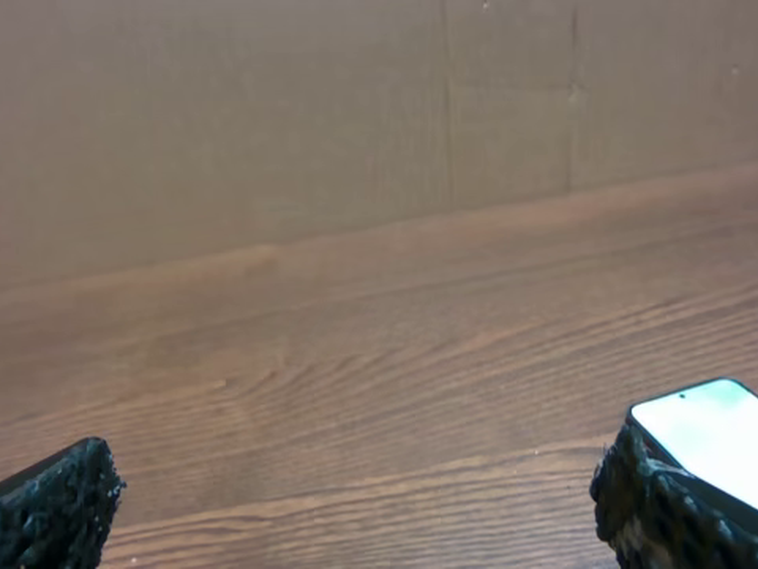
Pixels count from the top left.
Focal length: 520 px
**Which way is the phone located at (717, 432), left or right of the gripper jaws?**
right

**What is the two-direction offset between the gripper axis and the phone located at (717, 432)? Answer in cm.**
19.7 cm to the right and 12.7 cm down

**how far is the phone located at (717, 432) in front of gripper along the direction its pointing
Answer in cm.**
15.0 cm

